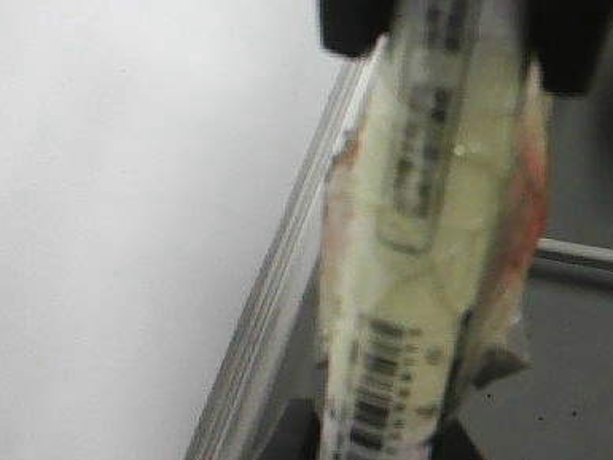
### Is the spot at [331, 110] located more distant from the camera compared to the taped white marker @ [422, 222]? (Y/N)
Y

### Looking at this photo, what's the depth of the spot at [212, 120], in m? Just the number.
0.264

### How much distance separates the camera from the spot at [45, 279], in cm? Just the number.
22.3

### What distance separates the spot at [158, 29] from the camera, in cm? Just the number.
25.3

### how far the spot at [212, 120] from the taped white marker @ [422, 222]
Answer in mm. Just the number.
195

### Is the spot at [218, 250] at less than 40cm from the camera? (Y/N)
Y

